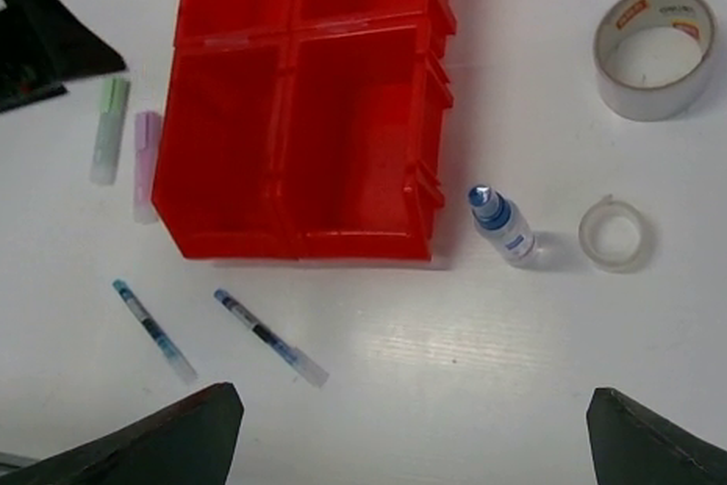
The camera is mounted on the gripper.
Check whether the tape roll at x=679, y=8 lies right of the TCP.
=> Yes.
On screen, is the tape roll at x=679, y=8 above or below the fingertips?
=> Above.
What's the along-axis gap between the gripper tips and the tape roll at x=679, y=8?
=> 38.4 cm.
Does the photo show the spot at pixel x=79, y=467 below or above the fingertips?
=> Below.
